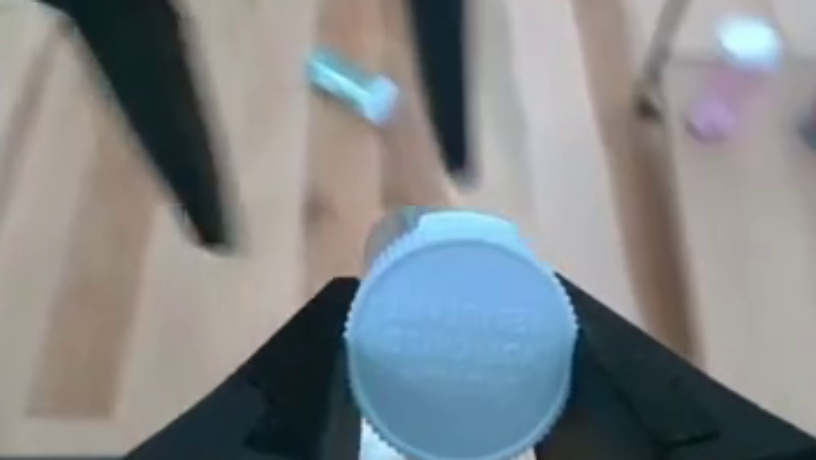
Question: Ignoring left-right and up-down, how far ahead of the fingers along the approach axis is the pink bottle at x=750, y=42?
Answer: around 24.2 cm

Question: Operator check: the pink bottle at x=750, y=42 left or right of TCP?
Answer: right

